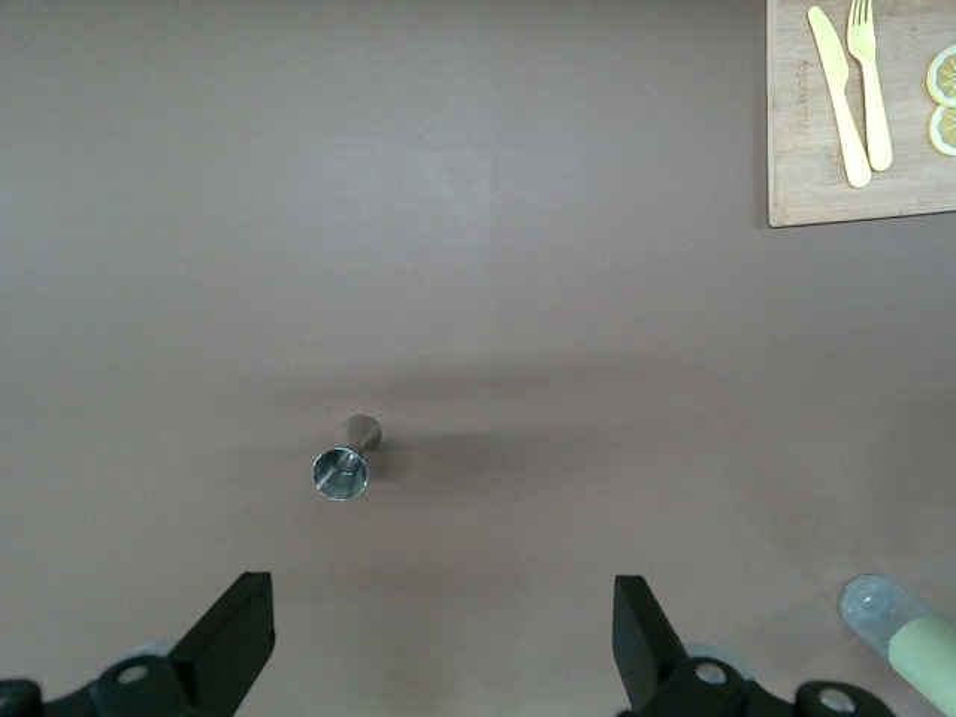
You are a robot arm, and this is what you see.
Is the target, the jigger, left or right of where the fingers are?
Going by the photo, left.
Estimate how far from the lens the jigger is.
Estimated at 513 millimeters.
